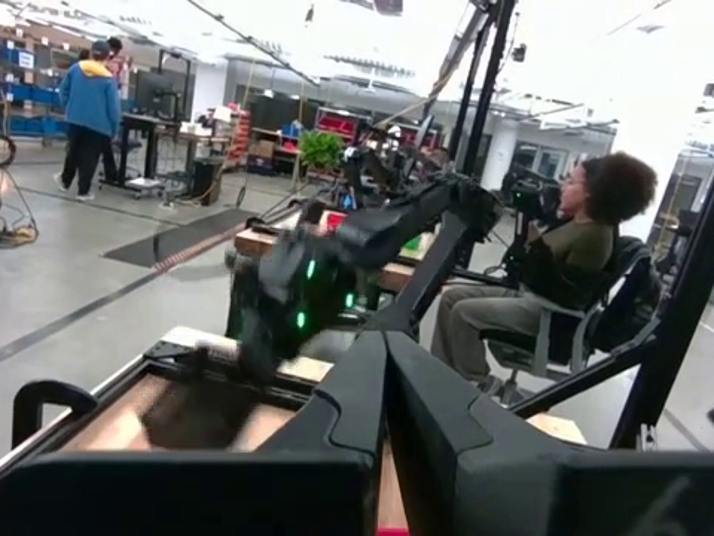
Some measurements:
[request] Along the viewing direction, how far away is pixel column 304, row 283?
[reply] 23.1 in
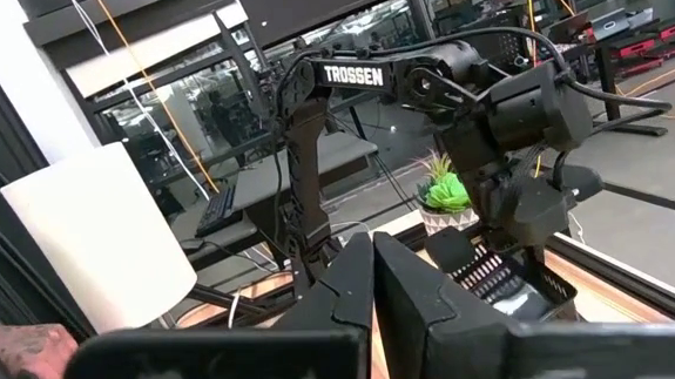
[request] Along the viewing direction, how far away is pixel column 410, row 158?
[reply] 149.6 in
